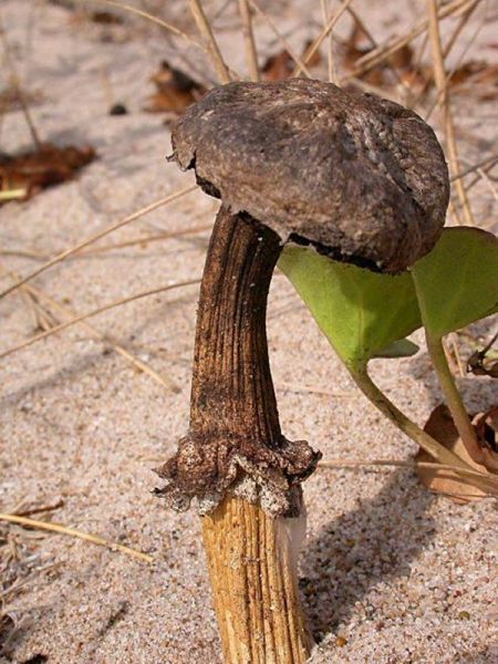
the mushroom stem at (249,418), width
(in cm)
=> 1.4
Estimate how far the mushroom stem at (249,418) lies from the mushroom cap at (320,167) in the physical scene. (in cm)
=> 4.3
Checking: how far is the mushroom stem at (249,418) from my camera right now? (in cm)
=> 20.9
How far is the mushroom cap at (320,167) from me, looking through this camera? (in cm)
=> 18.6
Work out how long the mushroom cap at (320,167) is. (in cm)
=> 3.8
